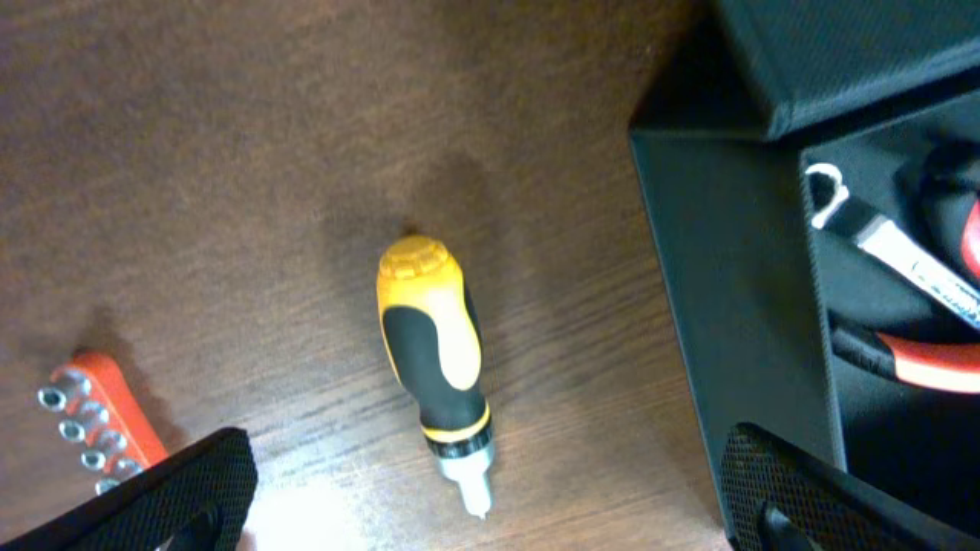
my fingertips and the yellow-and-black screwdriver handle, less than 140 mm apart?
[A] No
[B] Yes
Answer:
B
